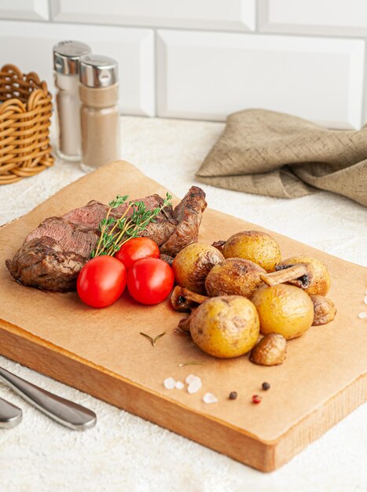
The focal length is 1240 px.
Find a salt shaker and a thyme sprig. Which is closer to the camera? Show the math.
Salt shaker: at (67, 97), depth: about 99.9 cm
Thyme sprig: at (125, 224), depth: about 81.3 cm
Compare the depths: 81.3 < 99.9
Closer: thyme sprig
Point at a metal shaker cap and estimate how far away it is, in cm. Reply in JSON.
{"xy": [98, 71], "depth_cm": 94.7}
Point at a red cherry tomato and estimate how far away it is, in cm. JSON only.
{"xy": [101, 281], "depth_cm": 75.4}
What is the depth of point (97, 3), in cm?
108.0
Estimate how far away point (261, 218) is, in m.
0.929
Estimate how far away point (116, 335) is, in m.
0.739
